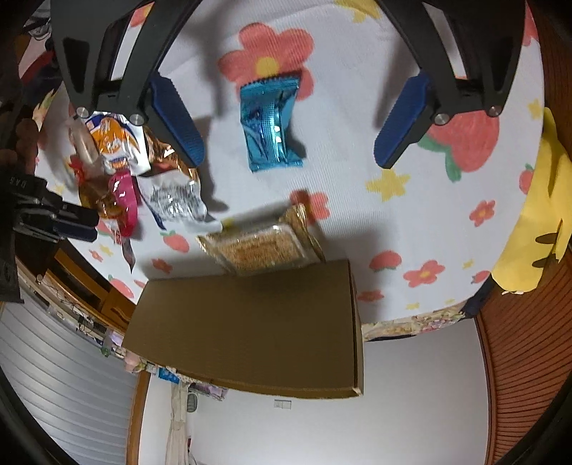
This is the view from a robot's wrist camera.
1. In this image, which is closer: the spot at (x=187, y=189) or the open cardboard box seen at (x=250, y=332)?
spot at (x=187, y=189)
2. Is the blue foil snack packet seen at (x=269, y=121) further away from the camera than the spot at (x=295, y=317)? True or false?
False.
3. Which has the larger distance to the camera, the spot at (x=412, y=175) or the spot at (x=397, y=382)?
spot at (x=397, y=382)
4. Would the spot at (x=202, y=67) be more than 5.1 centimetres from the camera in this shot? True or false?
True.
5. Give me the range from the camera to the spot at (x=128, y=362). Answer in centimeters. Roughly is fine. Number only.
107
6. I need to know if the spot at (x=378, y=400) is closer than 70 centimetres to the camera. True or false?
False.
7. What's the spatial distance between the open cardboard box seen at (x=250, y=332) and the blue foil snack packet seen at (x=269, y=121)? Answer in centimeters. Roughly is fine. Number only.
17
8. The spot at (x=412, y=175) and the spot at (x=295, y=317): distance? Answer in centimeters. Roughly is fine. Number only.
15
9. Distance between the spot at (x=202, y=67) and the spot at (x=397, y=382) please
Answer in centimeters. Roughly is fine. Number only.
211
